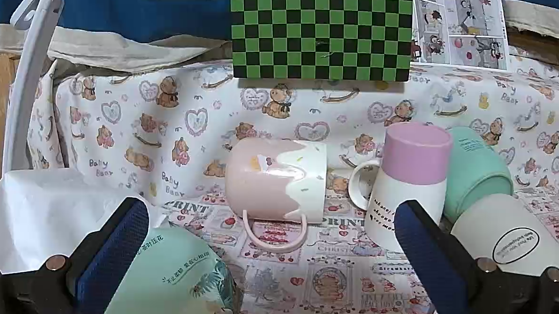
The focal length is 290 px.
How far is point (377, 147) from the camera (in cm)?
30.5
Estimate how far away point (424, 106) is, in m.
0.28
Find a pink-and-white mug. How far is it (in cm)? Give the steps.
Position in the image: (275, 181)
Edges: (226, 193), (324, 198)
Size in pixels = sqrt((324 - 226)^2 + (198 - 193)^2) = 98 px
Physical size ≈ 8.9 cm
Distance = focal length * physical size / size in pixels = 290 * 8.9 / 98 = 26.3 cm
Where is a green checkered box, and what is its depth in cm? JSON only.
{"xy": [321, 12], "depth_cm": 25.1}
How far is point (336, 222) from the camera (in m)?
0.28
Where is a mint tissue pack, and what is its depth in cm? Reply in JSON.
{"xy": [171, 312], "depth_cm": 13.7}
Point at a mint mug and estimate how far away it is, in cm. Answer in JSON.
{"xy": [479, 174], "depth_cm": 21.3}
